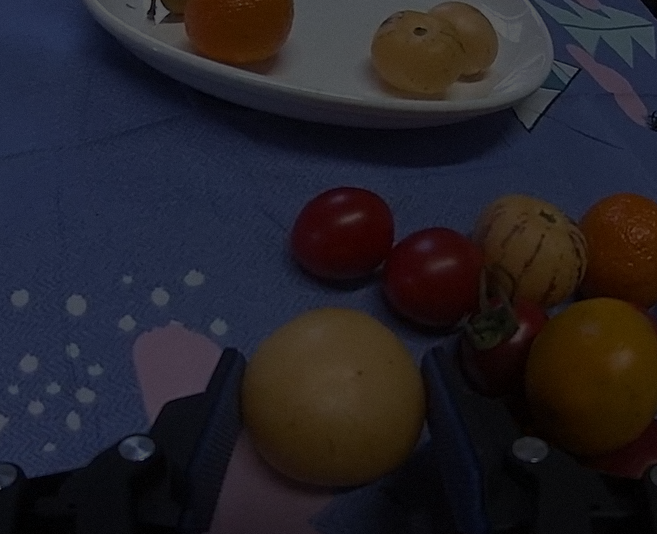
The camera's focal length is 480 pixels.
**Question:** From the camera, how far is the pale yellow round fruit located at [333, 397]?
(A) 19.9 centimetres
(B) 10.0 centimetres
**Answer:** (B)

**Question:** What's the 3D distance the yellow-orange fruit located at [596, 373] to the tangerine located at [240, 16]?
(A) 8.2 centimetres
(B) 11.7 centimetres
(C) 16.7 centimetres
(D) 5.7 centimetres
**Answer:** (C)

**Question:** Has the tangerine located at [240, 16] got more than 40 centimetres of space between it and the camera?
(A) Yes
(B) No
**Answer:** (B)

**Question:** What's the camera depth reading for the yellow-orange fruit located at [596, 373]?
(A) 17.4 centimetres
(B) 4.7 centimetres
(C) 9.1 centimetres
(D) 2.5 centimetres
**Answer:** (C)

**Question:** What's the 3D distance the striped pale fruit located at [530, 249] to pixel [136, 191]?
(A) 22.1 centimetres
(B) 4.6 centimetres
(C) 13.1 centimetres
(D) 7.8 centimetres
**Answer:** (C)

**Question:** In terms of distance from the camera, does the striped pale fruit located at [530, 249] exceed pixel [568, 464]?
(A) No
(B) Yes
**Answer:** (B)

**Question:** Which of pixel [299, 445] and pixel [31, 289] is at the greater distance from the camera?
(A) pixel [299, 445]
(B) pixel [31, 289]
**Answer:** (B)

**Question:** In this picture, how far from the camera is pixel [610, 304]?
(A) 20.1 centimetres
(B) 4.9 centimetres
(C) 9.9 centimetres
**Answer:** (C)

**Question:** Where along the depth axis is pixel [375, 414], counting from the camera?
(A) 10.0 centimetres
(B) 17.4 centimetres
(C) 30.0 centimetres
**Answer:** (A)

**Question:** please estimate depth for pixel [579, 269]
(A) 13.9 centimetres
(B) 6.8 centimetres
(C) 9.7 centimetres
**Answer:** (A)

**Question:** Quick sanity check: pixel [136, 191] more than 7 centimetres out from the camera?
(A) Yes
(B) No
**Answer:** (A)

